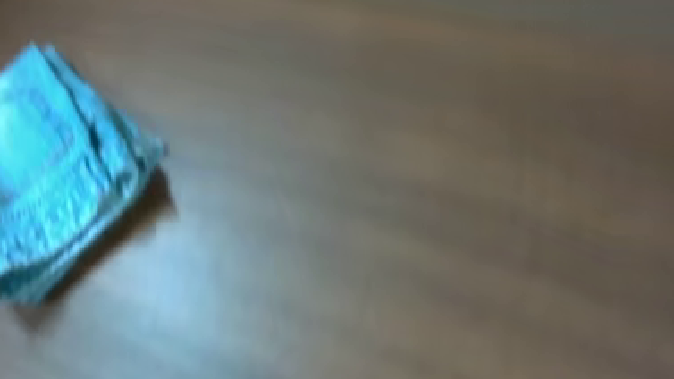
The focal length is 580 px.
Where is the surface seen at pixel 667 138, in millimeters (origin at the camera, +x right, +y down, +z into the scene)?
(262, -41, 498)

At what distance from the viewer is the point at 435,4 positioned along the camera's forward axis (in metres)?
0.585

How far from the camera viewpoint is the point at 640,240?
462 millimetres

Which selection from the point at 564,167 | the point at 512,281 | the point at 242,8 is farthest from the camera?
the point at 242,8

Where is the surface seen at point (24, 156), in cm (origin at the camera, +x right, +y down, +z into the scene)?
(-32.4, -3.5, 56.5)

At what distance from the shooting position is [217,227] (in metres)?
0.523

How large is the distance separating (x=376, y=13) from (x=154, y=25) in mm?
262

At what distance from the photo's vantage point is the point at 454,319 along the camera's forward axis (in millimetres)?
452

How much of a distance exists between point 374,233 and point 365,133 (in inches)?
4.08

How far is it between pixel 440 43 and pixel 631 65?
165mm

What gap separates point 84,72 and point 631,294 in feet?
1.939

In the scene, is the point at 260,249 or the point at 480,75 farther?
the point at 480,75

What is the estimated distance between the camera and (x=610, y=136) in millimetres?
508

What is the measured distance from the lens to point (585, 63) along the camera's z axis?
0.547 m

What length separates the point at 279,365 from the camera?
0.452 m

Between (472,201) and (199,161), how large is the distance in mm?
259

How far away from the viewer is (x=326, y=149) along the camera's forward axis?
1.795 ft

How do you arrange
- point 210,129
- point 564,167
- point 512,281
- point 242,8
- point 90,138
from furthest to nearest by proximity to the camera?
point 242,8 → point 210,129 → point 90,138 → point 564,167 → point 512,281

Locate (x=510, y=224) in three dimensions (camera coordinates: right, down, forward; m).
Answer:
(0.136, 0.028, 0.483)

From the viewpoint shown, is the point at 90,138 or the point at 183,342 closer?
the point at 183,342

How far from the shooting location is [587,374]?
420 millimetres

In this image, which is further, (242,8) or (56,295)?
(242,8)

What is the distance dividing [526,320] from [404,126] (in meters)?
0.201
